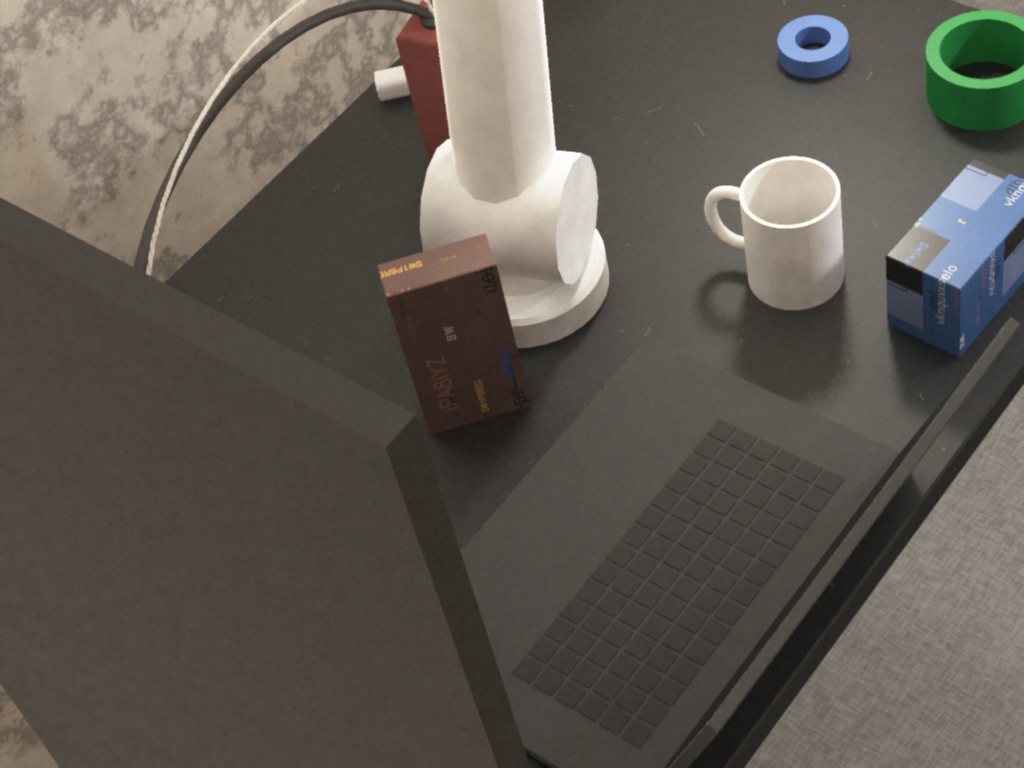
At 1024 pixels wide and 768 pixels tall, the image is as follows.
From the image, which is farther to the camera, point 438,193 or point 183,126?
point 183,126

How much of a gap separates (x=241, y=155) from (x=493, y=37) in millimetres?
720

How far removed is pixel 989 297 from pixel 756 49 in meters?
0.387

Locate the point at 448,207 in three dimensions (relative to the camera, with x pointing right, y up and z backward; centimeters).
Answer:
(-5.0, 13.8, -151.9)

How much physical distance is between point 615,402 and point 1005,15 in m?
0.500

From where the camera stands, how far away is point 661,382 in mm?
1524

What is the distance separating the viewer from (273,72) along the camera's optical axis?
6.798 feet

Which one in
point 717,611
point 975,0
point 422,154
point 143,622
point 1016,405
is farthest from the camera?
point 975,0

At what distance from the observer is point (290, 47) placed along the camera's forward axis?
6.817 ft

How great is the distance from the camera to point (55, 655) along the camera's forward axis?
4.970 ft

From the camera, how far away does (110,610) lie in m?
1.297

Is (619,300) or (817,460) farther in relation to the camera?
(619,300)

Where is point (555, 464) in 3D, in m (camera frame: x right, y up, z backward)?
(0.033, -0.062, -1.489)

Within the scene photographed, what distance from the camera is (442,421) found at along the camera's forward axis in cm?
153.4

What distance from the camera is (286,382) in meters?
0.830

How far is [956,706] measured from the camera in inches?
91.19

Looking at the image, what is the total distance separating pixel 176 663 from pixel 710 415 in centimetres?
45.8
